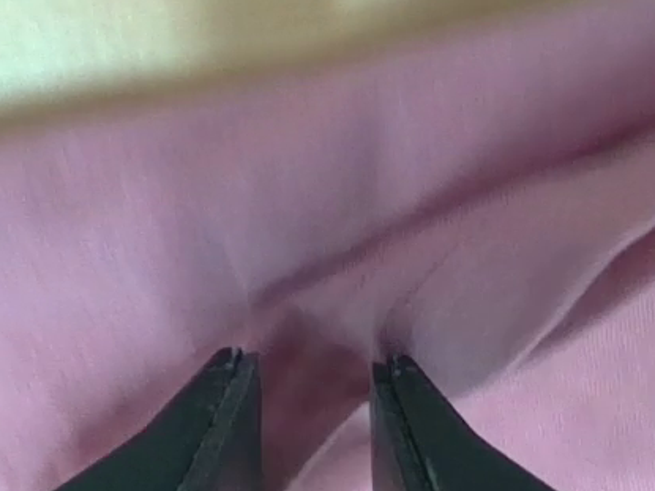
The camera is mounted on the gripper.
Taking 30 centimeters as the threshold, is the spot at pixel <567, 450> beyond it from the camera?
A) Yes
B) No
B
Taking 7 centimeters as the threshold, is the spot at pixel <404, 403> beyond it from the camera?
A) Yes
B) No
A
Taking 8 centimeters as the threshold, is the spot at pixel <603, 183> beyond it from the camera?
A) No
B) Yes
B
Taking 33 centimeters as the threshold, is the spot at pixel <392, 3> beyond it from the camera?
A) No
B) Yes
A
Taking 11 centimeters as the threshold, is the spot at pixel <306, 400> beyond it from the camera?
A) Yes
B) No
A
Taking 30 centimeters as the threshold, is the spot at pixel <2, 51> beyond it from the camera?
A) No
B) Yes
A
